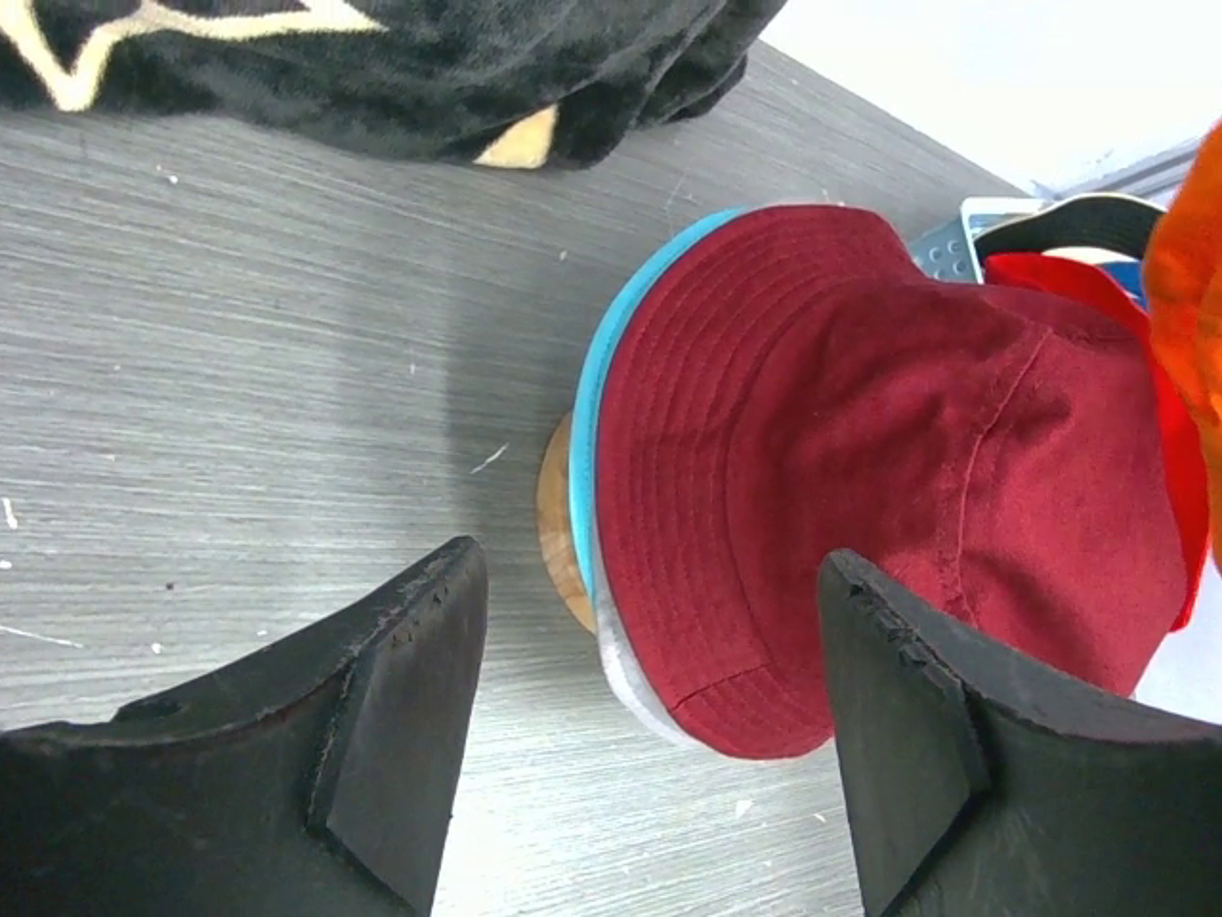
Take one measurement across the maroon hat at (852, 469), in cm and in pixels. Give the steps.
Actual size ≈ 18.6 cm
Endpoints: (597, 513), (1154, 417)
Apparent size = √((1154 - 597)² + (513 - 417)²) = 565 px
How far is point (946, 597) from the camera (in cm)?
23.5
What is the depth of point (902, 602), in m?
0.11
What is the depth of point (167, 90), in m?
0.32
